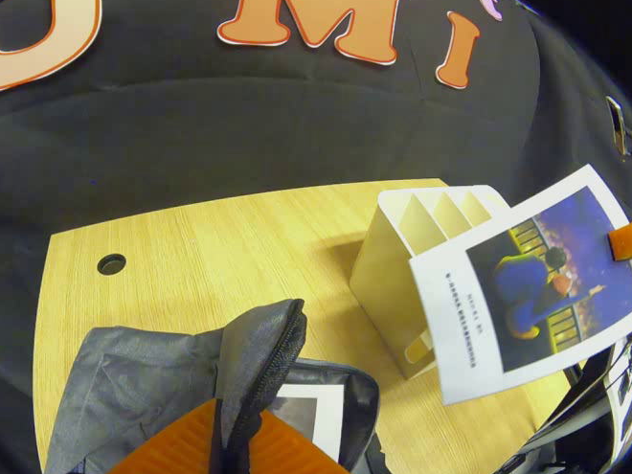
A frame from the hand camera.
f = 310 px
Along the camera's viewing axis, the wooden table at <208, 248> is 0.562 m out.
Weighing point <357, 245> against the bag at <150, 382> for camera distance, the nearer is the bag at <150, 382>.
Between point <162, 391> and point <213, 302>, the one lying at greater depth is point <213, 302>.
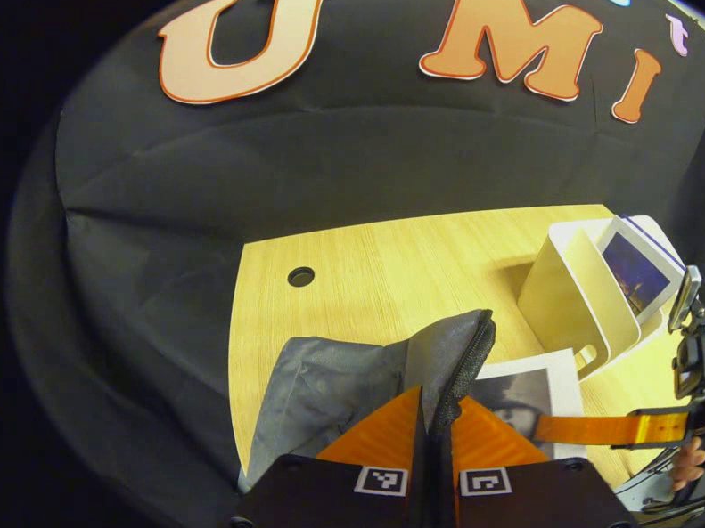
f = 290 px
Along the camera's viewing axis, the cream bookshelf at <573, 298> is 0.312 m out.
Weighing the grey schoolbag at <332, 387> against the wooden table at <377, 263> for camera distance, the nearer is the grey schoolbag.
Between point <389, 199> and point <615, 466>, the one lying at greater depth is point <389, 199>.
